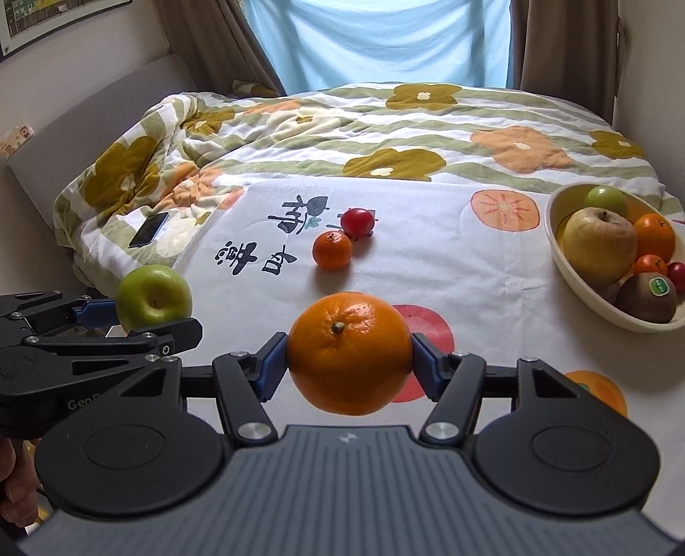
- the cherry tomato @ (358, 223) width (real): 3.3 cm.
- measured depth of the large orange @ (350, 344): 11.4 cm.
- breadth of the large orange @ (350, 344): 4.8 cm.
